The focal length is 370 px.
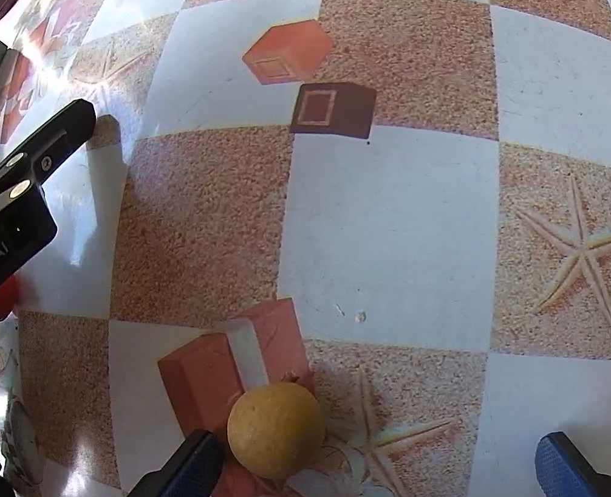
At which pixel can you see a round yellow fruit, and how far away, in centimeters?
(277, 430), 9.7 centimeters

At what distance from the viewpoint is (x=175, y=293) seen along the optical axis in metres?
0.135

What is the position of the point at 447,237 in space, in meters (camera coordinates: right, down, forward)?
(0.047, -0.005, 0.118)

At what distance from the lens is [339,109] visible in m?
0.133

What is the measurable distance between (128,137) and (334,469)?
161 millimetres

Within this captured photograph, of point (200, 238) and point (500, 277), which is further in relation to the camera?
point (200, 238)

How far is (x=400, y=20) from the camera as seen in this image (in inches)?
5.33

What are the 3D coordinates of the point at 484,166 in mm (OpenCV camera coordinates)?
(61, -32, 120)

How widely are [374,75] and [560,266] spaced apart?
0.325 ft

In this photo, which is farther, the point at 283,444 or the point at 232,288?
the point at 232,288

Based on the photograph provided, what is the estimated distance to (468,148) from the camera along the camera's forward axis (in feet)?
0.399

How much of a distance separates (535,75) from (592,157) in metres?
0.041

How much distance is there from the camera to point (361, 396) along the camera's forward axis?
116 millimetres

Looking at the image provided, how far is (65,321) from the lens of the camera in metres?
0.146

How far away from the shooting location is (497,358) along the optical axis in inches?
4.29

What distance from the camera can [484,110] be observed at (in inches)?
4.83

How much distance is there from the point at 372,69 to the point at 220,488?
17.1 cm
